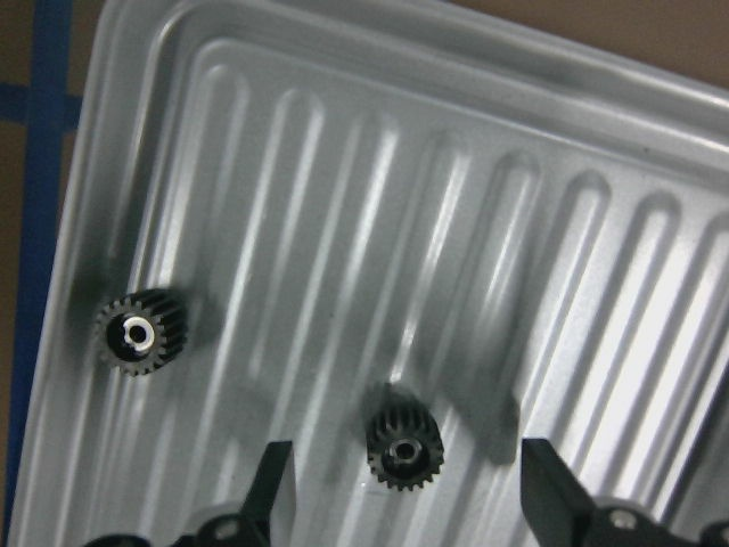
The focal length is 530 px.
Query: Give me the width of the small black gear at (403, 435), please.
a) 4.1 centimetres
b) 2.1 centimetres
Result: b)
